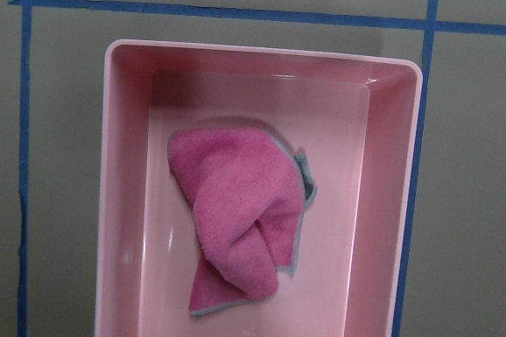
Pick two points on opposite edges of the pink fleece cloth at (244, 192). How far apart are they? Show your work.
Actual size ≈ 17.4 cm
Edges: (235, 127), (259, 299)
Size in the image = √((259 − 235)² + (299 − 127)²) = 174 px
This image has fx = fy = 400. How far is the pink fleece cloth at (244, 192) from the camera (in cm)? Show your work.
Depth = focal length × actual size ÷ size in the image = 400 × 17.4 ÷ 174 = 40.0 cm
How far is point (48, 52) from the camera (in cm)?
40.9
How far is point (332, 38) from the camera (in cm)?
40.8
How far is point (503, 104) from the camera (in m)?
0.416
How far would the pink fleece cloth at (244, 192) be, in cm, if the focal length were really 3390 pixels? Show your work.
Depth = focal length × actual size ÷ size in the image = 3390 × 17.4 ÷ 174 = 339.0 cm
